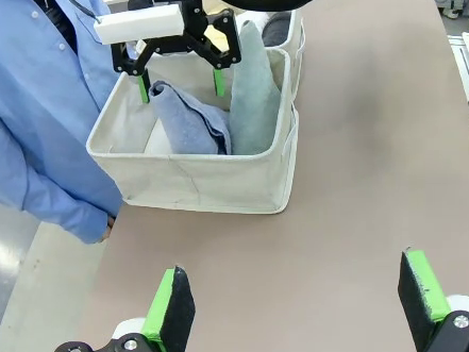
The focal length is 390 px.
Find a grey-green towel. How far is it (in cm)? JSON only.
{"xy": [256, 96], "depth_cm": 53.3}
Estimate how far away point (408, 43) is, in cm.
76.6
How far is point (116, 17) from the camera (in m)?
0.296
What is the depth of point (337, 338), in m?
0.448
